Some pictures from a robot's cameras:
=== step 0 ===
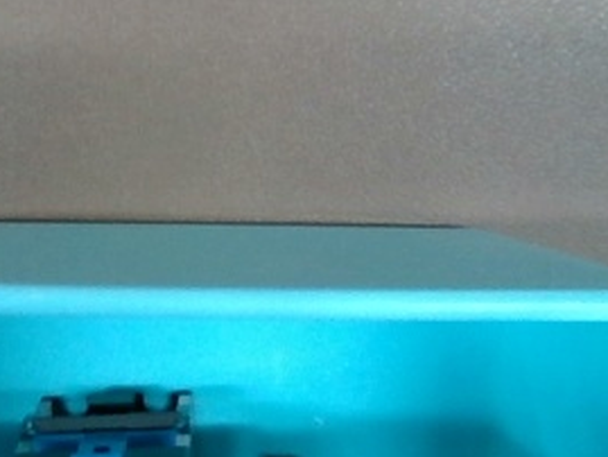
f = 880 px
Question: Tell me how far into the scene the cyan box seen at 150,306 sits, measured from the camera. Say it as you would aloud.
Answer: nine centimetres

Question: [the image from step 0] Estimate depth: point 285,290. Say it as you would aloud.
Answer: nine centimetres

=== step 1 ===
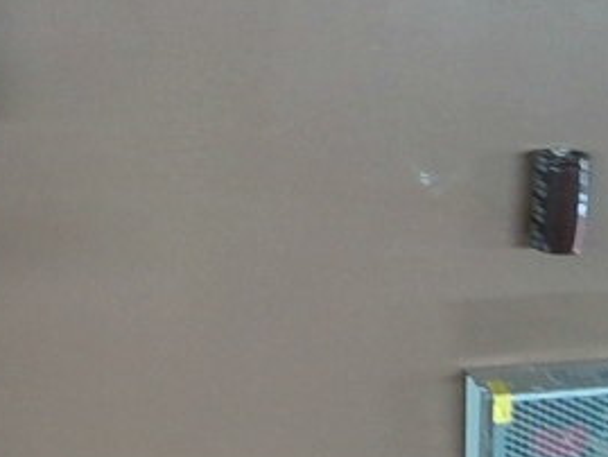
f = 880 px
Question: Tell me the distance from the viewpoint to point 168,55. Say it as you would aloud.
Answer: fifty-two centimetres

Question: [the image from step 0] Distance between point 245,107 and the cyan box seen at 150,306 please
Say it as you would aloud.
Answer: seven centimetres

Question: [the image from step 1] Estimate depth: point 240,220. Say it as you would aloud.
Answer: fifty-five centimetres

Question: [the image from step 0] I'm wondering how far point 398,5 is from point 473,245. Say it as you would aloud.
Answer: five centimetres

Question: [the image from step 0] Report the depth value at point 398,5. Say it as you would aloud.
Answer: sixteen centimetres

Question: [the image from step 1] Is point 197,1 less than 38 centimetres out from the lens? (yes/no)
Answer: no

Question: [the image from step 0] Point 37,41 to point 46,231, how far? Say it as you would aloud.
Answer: four centimetres

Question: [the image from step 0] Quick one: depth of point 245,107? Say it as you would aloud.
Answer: sixteen centimetres

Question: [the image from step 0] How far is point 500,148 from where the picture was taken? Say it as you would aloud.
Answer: seventeen centimetres

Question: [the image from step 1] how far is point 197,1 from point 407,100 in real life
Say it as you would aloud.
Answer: fourteen centimetres

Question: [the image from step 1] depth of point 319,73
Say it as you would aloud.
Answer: fifty-four centimetres

